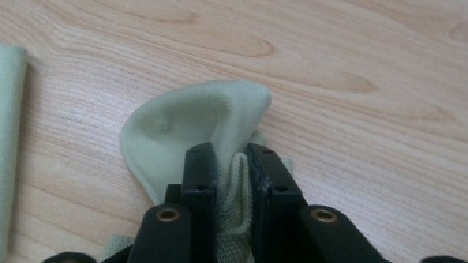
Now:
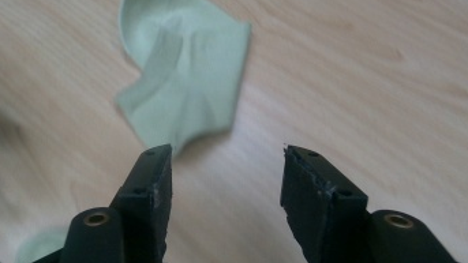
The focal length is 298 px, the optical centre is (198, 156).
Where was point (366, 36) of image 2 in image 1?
[219, 27]
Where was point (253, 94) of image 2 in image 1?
[47, 172]
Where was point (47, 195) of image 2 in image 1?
out of view
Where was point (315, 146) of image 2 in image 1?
hidden
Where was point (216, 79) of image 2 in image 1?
out of view
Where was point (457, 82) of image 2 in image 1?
[355, 70]
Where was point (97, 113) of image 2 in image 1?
out of view
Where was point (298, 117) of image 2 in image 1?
[134, 194]
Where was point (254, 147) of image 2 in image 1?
out of view
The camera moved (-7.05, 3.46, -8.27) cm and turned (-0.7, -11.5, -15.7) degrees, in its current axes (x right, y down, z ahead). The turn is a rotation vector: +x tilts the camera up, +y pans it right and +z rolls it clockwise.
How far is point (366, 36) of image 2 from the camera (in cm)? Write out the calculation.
In image 1: (219, 27)
Lens distortion: small
Corrected for the turn = (219, 27) rotated by (0.7, 11.5, 15.7) degrees = (318, 36)
Parallax in x = 318 - 366 = -48 px
Pixels from centre = 318 - 198 = 120 px
Depth = (focal length * move right - pixels from centre * move ahead) / parallax = (298 * (-7.05) - 120 * (-8.27)) / (-48) = (-2100.9 - (-992.4)) / (-48) = -1108.5 / (-48) = 23.1 cm
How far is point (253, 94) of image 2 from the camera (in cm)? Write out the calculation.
In image 1: (47, 172)
Lens distortion: small
Corrected for the turn = (47, 172) rotated by (0.7, 11.5, 15.7) degrees = (117, 137)
Parallax in x = 117 - 253 = -136 px
Pixels from centre = 117 - 198 = -81 px
Depth = (focal length * move right - pixels from centre * move ahead) / parallax = (298 * (-7.05) - (-81) * (-8.27)) / (-136) = (-2100.9 - 669.87) / (-136) = -2770.77 / (-136) = 20.4 cm
